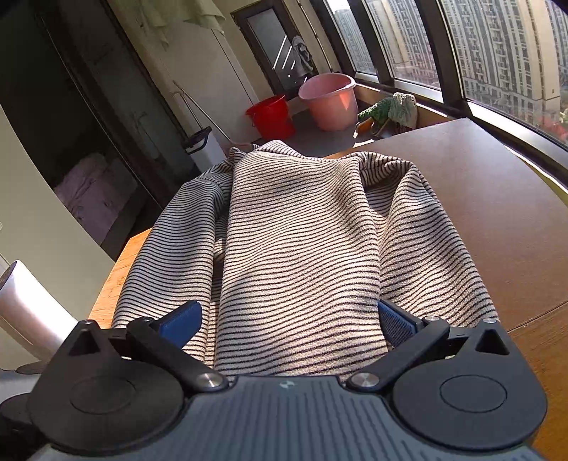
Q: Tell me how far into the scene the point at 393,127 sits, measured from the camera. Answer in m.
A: 1.36
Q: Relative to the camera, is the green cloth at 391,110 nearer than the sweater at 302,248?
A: No.
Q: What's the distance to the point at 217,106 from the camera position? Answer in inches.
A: 81
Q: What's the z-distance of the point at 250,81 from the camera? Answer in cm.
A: 201
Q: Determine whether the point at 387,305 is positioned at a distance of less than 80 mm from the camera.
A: No.
